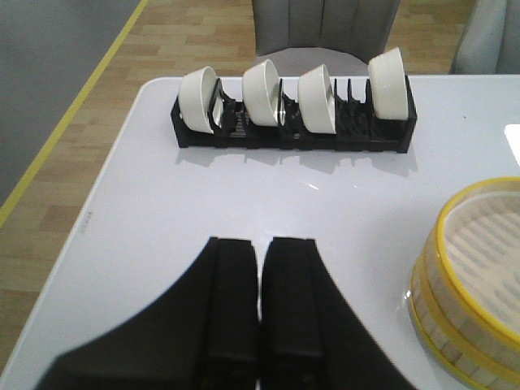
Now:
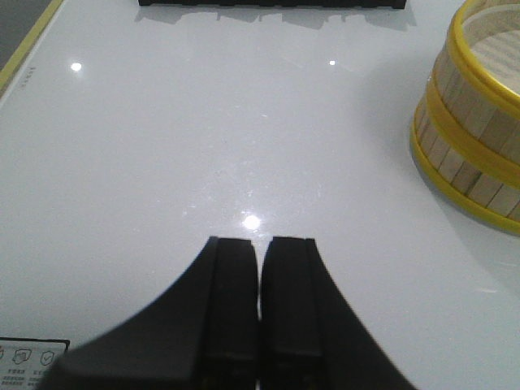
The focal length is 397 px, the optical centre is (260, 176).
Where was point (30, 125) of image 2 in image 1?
[92, 273]
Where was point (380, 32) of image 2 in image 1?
[384, 177]
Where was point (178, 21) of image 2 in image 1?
[211, 164]
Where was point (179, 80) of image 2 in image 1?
[212, 227]
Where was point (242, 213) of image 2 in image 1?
hidden
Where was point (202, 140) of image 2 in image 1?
hidden
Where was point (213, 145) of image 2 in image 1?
hidden
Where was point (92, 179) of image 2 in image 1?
hidden
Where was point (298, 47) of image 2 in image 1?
[313, 193]
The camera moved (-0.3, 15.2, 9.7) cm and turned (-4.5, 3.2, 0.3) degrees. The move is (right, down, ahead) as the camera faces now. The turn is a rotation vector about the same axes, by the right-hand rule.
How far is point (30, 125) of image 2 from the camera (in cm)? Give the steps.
Same point in image 1: (92, 273)
Lens distortion: small
Without the rotation = (92, 273) rotated by (4.5, -3.2, -0.3) degrees = (69, 243)
Disparity in y = 243 - 125 = 118 px
Pixels from centre = 243 - 176 = 67 px
Depth = (focal length · move down - pixels from centre · move ahead) / disparity = (397 · 15.2 - 67 · 9.7) / 118 = (6034.4 - 649.9) / 118 = 5384.5 / 118 = 45.6 cm
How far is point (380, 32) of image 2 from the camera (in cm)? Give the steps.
Same point in image 1: (384, 177)
Lens distortion: small
Without the rotation = (384, 177) rotated by (4.5, -3.2, -0.3) degrees = (360, 145)
Disparity in y = 145 - 32 = 113 px
Pixels from centre = 145 - 176 = -31 px
Depth = (focal length · move down - pixels from centre · move ahead) / disparity = (397 · 15.2 - (-31) · 9.7) / 113 = (6034.4 - (-300.7)) / 113 = 6335.1 / 113 = 56.1 cm
